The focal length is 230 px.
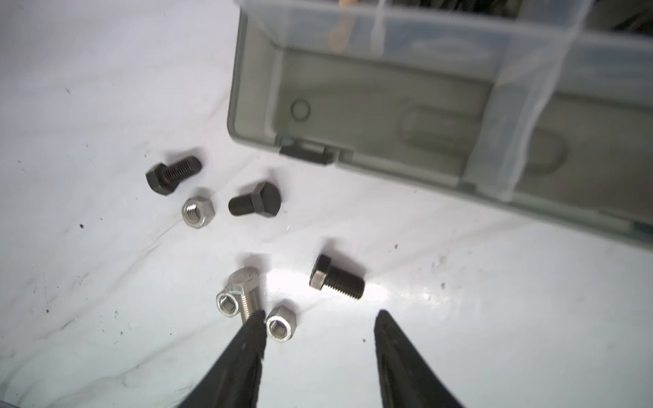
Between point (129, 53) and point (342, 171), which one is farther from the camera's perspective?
point (129, 53)

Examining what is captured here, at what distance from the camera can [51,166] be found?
25.6 cm

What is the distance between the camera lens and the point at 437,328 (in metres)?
0.175

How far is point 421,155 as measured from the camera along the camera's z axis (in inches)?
6.25

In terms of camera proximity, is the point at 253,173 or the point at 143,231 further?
the point at 143,231

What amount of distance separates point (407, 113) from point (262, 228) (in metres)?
0.143

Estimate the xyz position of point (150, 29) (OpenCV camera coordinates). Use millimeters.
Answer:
(-147, -136, 199)

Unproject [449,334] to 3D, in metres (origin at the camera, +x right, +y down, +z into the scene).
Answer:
(0.099, 0.098, 0.173)

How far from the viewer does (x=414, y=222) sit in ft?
0.550

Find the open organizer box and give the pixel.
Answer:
[254,116]

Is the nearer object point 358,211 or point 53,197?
point 358,211

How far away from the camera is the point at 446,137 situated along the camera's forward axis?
0.503 feet

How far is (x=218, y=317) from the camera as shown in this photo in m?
0.228

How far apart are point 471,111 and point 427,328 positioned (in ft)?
0.494

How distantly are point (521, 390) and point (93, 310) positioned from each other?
43.3 centimetres

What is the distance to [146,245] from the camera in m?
0.238

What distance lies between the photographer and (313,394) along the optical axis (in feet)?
0.700

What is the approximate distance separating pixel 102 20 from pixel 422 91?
0.290 meters
